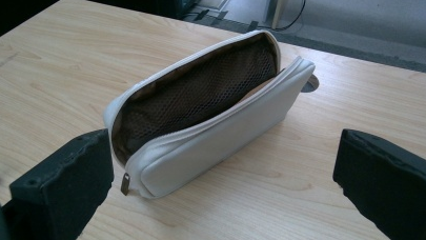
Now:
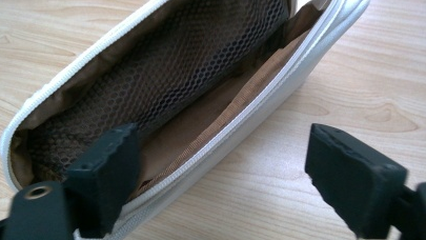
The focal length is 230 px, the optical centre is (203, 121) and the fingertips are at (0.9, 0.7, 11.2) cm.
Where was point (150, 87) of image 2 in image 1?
[191, 96]
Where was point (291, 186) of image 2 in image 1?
[271, 182]
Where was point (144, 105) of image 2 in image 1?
[184, 107]
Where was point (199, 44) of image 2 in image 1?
[220, 79]
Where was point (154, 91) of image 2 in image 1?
[192, 99]
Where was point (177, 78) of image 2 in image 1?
[206, 94]
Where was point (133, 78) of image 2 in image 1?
[183, 88]
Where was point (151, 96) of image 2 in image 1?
[190, 102]
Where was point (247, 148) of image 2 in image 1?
[243, 155]
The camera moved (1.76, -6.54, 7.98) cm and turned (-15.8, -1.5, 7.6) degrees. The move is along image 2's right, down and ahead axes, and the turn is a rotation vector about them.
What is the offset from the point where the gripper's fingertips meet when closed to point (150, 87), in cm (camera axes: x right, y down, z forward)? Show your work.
Same point in image 1: (191, 96)
Lens distortion: small
Corrected for the turn = (191, 96) rotated by (15.8, 1.5, -7.6) degrees = (189, 30)
Shift in y = 30 - 87 = -57 px
Pixels from centre = 30 - 121 = -91 px
Depth = (focal length × move down - pixels from centre × move ahead) / shift = (230 × (-6.54) - (-91) × 7.98) / (-57) = (-1504.2 - (-726.18)) / (-57) = -778.02 / (-57) = 13.6 cm
Right of the camera = (x - centre x) × depth / focal length = (150 - 203) × 13.6 / 230 = -3.1 cm
Down from the camera = (y - centre y) × depth / focal length = (87 - 121) × 13.6 / 230 = -2.0 cm
Offset = (right, down, depth) - fingertips = (-3.1, -2.0, 13.6) - (0.9, 0.7, 11.2) = (-4.0, -2.7, 2.4) cm
Would closing now pinch that exact spot? no
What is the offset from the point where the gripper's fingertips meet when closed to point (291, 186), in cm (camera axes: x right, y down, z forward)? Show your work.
Same point in image 1: (271, 182)
Lens distortion: small
Corrected for the turn = (271, 182) rotated by (15.8, 1.5, -7.6) degrees = (279, 108)
Shift in y = 108 - 186 = -78 px
Pixels from centre = 108 - 121 = -13 px
Depth = (focal length × move down - pixels from centre × move ahead) / shift = (230 × (-6.54) - (-13) × 7.98) / (-78) = (-1504.2 - (-103.74)) / (-78) = -1400.46 / (-78) = 18.0 cm
Right of the camera = (x - centre x) × depth / focal length = (291 - 203) × 18.0 / 230 = 6.9 cm
Down from the camera = (y - centre y) × depth / focal length = (186 - 121) × 18.0 / 230 = 5.1 cm
Offset = (right, down, depth) - fingertips = (6.9, 5.1, 18.0) - (0.9, 0.7, 11.2) = (6.0, 4.4, 6.8) cm
Would closing now pinch that exact spot? no
